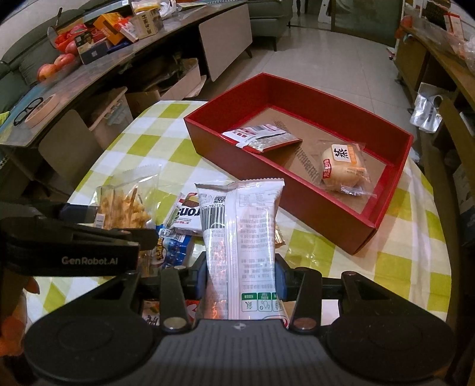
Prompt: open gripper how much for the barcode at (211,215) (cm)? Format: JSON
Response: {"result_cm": 1.5}

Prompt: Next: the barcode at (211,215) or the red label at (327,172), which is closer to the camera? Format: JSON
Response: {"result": "barcode"}

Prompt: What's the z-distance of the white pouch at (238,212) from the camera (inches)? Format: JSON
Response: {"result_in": 5.4}

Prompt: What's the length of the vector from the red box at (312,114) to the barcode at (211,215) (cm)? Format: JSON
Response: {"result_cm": 29.8}

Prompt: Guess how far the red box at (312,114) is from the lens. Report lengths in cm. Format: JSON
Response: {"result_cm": 34.4}

